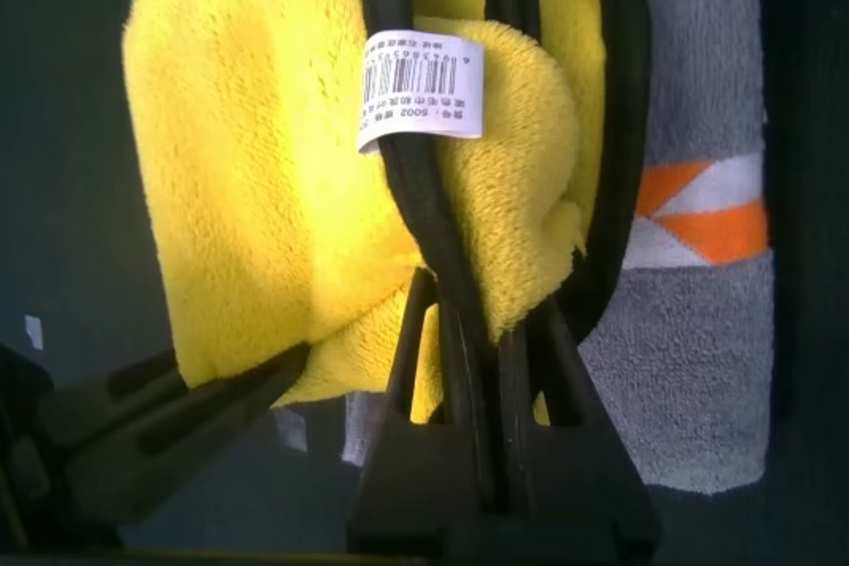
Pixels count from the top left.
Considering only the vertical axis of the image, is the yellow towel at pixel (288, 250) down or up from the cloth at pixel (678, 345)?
up
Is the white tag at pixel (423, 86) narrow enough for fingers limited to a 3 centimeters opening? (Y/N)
Y
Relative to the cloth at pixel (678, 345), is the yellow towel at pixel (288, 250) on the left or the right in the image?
left
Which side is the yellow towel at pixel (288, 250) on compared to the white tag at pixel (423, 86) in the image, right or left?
left
